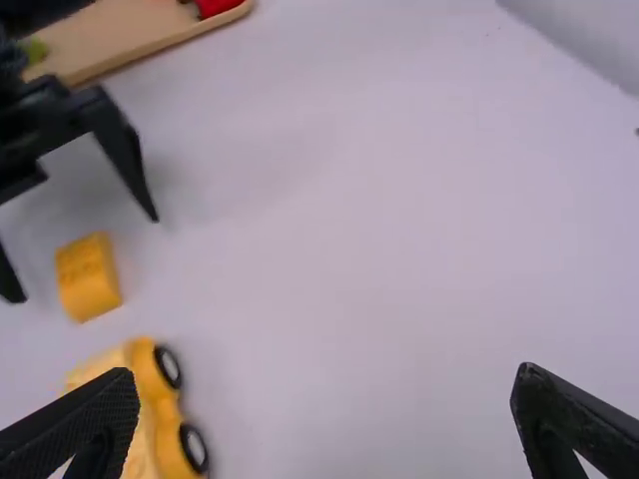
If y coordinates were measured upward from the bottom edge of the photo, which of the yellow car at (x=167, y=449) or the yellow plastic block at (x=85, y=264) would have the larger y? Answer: the yellow plastic block
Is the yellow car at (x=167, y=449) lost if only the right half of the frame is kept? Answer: yes
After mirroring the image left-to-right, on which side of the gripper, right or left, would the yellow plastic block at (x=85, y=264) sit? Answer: right
